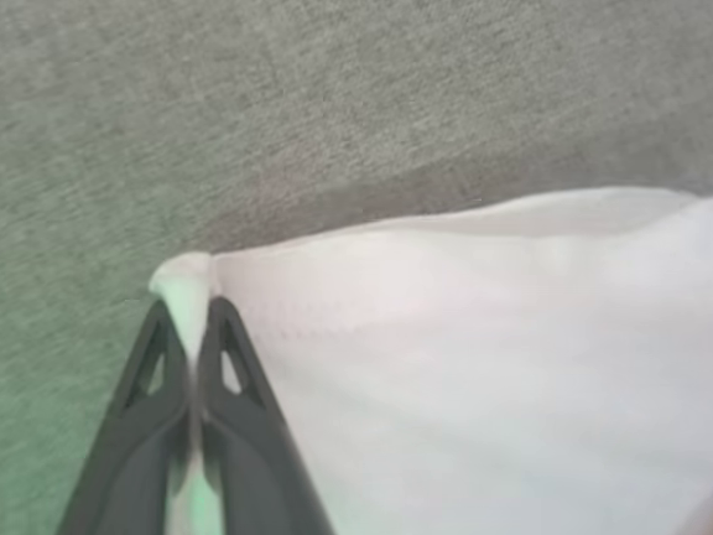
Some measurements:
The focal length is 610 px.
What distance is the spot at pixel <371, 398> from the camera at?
Around 0.127 m

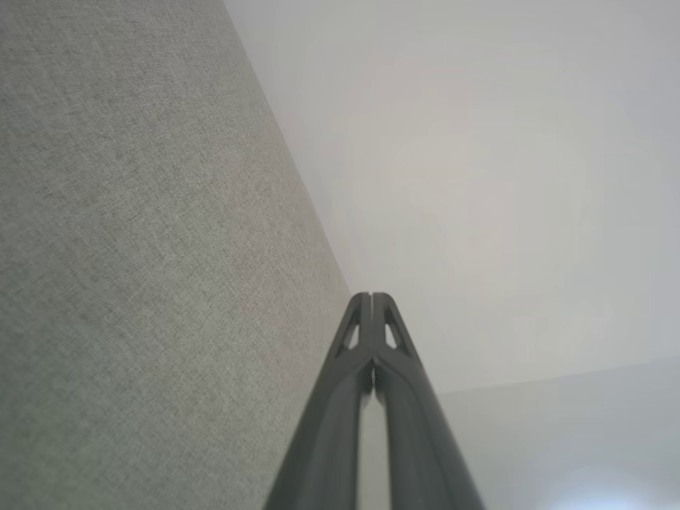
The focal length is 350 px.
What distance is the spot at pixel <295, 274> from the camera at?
Around 0.324 m

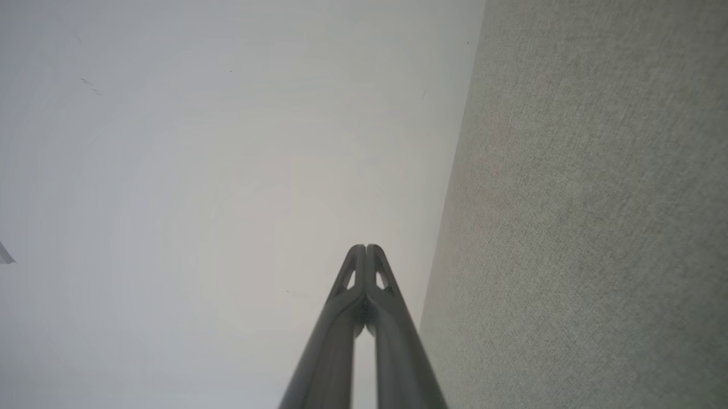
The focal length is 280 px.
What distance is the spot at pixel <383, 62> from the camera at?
Around 0.487 m

